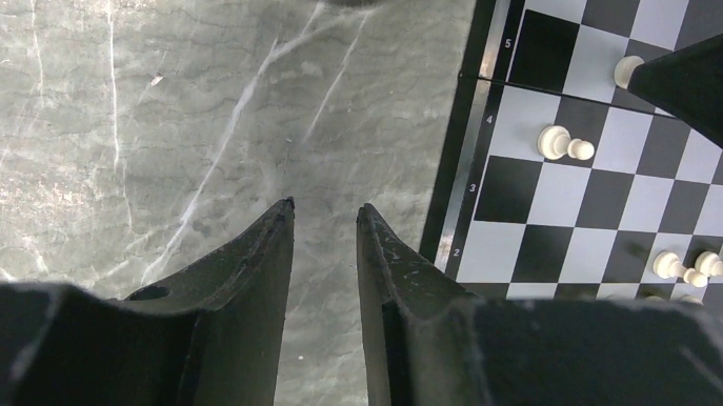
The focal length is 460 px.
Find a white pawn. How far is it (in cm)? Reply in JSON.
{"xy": [556, 143], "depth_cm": 20.7}
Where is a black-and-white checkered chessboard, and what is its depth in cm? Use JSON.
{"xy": [568, 224], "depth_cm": 23.1}
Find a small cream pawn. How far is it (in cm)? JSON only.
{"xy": [710, 266], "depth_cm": 26.8}
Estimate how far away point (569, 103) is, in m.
0.213
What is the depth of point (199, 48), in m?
0.170
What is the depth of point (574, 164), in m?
0.223
